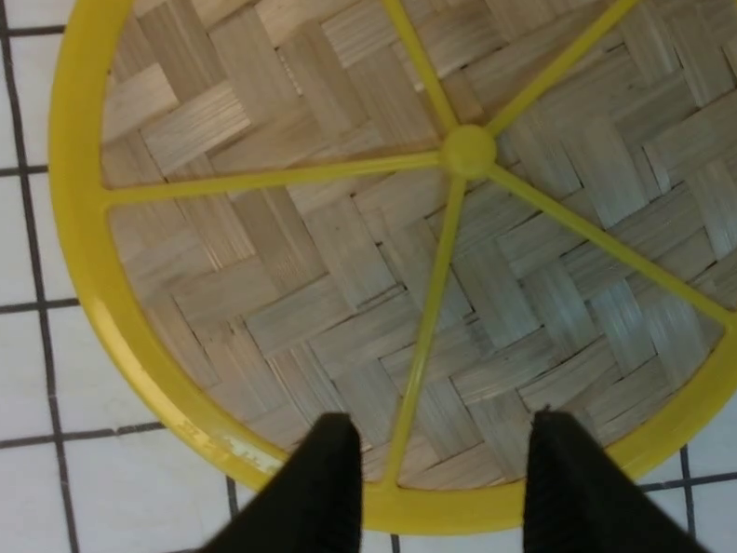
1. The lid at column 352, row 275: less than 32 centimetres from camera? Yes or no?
Yes
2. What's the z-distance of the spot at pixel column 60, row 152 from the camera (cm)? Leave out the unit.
23.3
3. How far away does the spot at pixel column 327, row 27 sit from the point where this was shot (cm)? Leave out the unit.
22.3
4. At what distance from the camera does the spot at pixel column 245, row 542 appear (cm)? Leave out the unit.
8.2
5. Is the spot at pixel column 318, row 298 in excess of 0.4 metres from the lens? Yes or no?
No
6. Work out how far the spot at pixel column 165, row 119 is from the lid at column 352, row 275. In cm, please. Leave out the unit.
6.5
